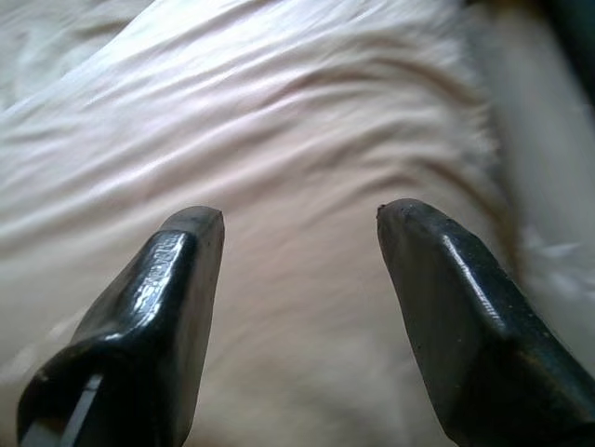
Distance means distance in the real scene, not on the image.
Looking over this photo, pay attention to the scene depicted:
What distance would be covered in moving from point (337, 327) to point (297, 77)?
0.596ft

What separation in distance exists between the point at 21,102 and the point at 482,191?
34.0 centimetres

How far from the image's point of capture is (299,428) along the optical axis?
0.099 metres

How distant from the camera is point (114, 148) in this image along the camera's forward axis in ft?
0.737

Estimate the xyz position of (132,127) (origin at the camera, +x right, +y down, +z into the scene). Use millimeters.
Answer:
(-105, -60, 239)

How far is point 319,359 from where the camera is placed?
4.33 inches

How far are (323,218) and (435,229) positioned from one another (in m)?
0.078

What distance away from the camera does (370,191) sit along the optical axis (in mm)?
158

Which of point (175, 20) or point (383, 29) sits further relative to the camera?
point (175, 20)

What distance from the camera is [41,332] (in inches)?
5.50

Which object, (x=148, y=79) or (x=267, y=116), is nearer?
(x=267, y=116)

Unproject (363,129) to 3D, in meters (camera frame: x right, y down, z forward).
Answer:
(0.035, -0.047, 0.192)

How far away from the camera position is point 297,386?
4.19 inches

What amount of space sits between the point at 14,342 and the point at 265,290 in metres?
0.097

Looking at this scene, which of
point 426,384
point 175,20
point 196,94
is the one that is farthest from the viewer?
point 175,20

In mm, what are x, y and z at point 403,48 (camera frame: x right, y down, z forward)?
(73, -115, 248)

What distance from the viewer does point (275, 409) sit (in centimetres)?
10.3

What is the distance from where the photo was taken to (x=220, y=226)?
0.117 metres

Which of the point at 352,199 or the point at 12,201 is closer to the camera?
the point at 352,199

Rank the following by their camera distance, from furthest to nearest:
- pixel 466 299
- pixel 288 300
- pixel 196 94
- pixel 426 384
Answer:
pixel 196 94
pixel 288 300
pixel 426 384
pixel 466 299

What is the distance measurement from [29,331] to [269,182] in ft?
0.368

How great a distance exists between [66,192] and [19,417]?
6.74 inches

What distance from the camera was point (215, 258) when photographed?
0.106 metres
